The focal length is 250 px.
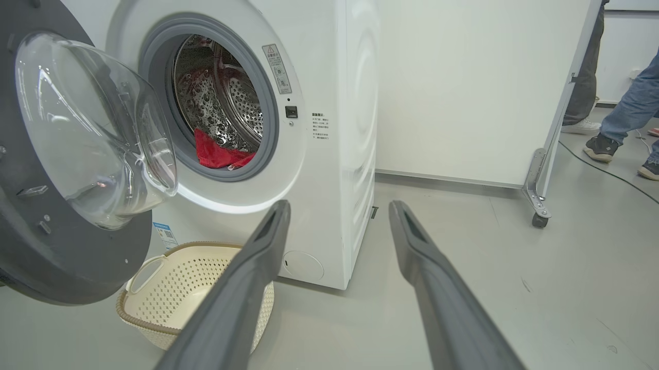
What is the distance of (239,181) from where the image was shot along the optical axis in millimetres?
572

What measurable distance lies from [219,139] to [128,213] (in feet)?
1.171

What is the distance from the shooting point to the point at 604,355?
19.39 inches

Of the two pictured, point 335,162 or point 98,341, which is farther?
point 98,341

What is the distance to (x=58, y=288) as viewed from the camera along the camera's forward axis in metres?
0.260

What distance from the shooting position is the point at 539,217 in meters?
0.843

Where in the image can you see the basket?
[155, 308]

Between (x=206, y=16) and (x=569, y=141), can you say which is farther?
(x=569, y=141)

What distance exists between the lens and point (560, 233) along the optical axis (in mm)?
837

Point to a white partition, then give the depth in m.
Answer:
[474,87], 0.832 m

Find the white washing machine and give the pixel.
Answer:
[329,154]

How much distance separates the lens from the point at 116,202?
34.3 centimetres

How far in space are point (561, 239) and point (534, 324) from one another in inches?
15.75

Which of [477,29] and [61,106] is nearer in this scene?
[61,106]

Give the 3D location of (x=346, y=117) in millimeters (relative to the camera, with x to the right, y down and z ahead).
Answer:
(29, -150, 447)

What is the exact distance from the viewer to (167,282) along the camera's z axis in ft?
1.969

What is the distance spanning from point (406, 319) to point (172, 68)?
0.787 metres

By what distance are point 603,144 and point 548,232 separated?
2.689ft

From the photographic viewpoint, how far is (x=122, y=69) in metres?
0.391

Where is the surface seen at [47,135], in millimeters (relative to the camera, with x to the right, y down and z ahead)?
(-306, -72, 264)
